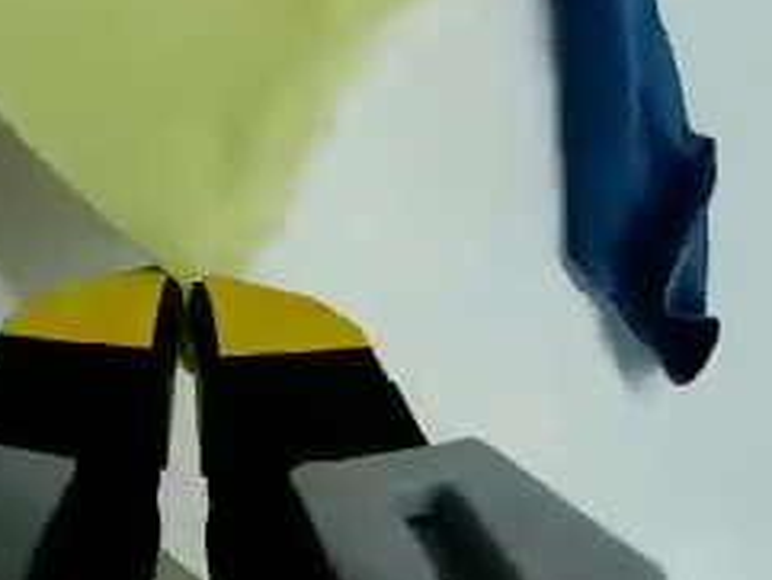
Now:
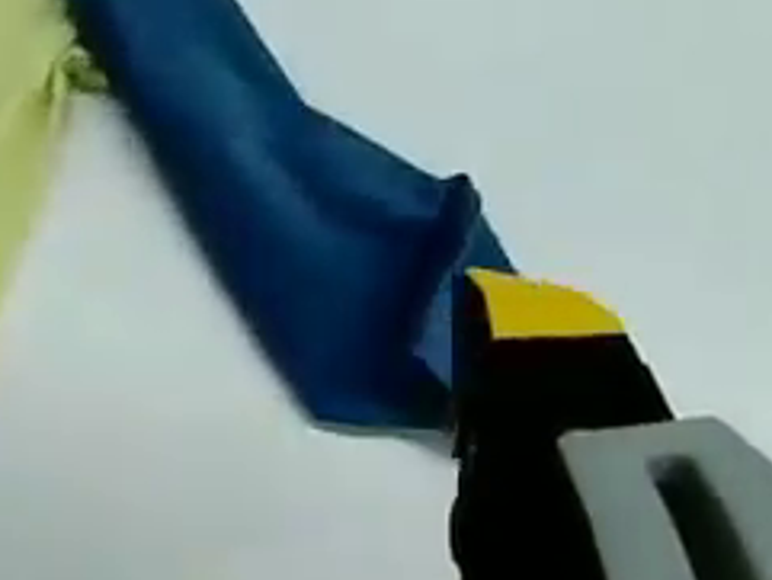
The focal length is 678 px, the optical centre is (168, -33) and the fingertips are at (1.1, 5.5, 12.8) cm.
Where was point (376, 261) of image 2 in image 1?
[649, 168]
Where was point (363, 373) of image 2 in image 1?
[616, 258]
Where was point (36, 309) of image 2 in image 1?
[404, 69]
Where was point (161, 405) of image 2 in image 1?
[483, 197]
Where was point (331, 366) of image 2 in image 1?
[598, 231]
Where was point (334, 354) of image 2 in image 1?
[605, 231]
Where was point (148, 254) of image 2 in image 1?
[518, 64]
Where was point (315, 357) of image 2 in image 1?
[594, 221]
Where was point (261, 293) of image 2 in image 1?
[583, 140]
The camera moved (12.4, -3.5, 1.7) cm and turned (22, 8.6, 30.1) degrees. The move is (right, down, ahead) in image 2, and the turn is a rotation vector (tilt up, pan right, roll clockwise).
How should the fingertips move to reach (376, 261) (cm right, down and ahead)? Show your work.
Same point in image 1: (649, 168)
Lens distortion: too large to triangulate
Depth by eye ≈ 19.1 cm
Right of the camera ≈ 6.5 cm
Down from the camera ≈ 9.2 cm
Offset = (right, down, depth) - fingertips = (6.5, 9.2, 19.1) - (1.1, 5.5, 12.8) = (5.4, 3.7, 6.3) cm
Between the fingers? no
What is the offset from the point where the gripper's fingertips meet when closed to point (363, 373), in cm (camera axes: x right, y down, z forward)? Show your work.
Same point in image 1: (616, 258)
Lens distortion: too large to triangulate
Depth by eye ≈ 16.4 cm
Right of the camera ≈ 5.6 cm
Down from the camera ≈ 11.7 cm
Offset = (right, down, depth) - fingertips = (5.6, 11.7, 16.4) - (1.1, 5.5, 12.8) = (4.5, 6.2, 3.6) cm
Between the fingers? no
